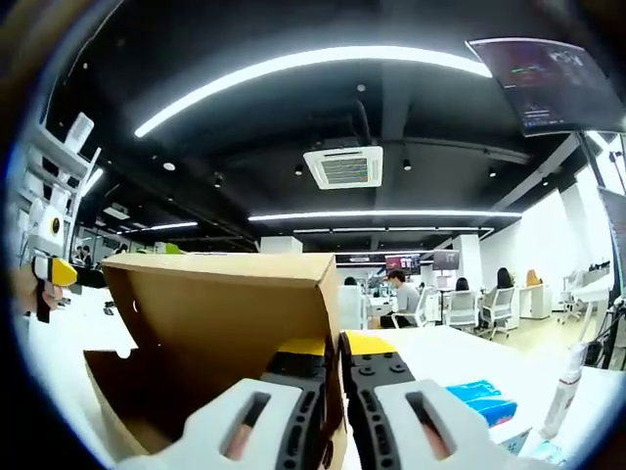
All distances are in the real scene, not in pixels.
Prompt: distance from point (371, 237) to point (343, 251)?
Response: roughly 0.8 m

Prompt: how far away is point (278, 89) from the camera in this shot
Response: roughly 1.6 m

Prompt: So how far away from us is point (196, 160) in this picture?
Response: roughly 2.5 m

Prompt: Which one is more distant from the lens: point (294, 330) or point (441, 105)?
Response: point (441, 105)

Prompt: Point (343, 251) is how far from the camera?
Response: roughly 5.3 m

Prompt: What's the straight distance from point (294, 330) over to point (196, 160)?
Response: roughly 3.3 m

